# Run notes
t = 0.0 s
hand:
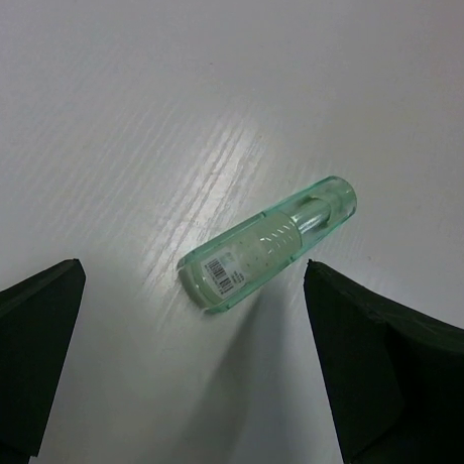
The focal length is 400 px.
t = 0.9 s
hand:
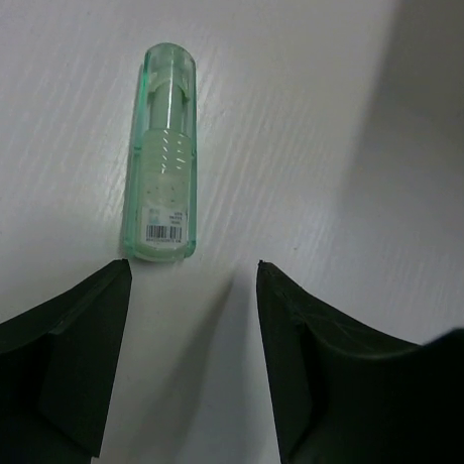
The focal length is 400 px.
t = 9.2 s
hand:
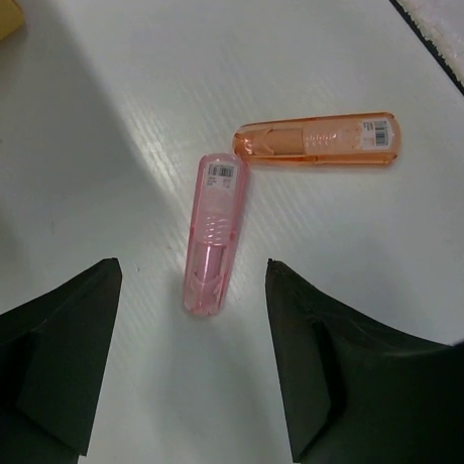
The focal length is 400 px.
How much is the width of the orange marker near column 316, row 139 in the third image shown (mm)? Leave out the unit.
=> 25
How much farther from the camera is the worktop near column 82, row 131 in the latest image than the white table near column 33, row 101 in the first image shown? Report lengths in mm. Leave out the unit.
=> 75
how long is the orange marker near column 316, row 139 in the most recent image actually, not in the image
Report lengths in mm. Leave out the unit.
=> 86
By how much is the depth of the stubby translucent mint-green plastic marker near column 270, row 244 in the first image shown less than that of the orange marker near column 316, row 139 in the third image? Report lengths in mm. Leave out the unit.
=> 46
